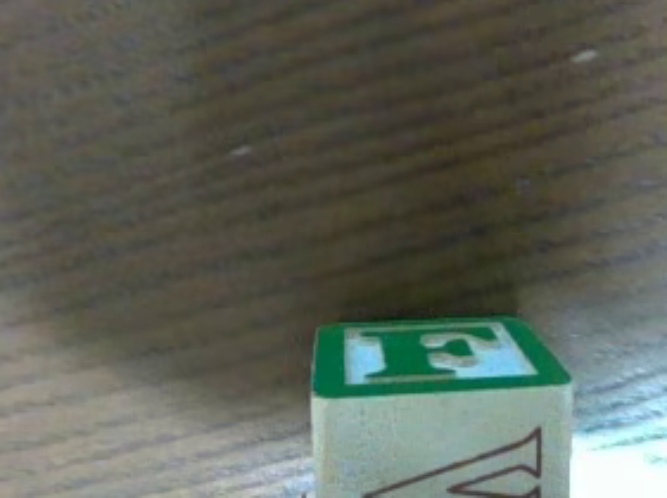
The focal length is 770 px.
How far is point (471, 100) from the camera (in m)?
0.108
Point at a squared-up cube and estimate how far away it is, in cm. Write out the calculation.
Location: (442, 394)
Endpoints: (317, 482), (568, 470)
Size in the image = √((568 − 317)² + (482 − 470)²) = 251 px
Actual size ≈ 2.9 cm
Distance = focal length × actual size ÷ size in the image = 770 × 2.9 ÷ 251 = 8.9 cm
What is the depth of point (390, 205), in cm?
11.1
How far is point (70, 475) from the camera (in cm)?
12.3
